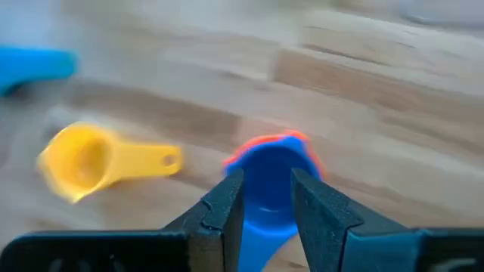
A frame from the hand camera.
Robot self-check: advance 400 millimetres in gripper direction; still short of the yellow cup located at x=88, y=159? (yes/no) no
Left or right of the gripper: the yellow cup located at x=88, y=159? left
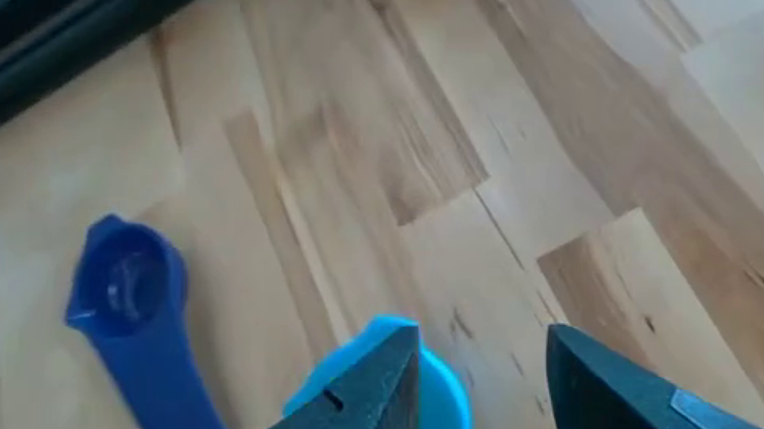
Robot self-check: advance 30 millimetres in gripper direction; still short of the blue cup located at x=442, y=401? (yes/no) yes
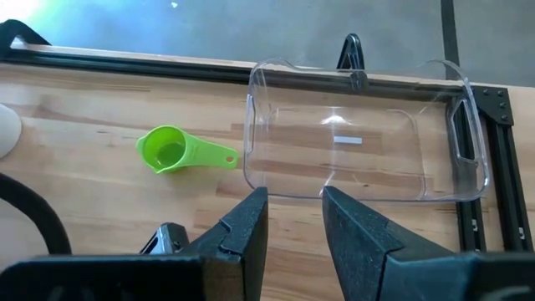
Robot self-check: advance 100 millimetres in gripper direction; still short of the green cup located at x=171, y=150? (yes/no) yes
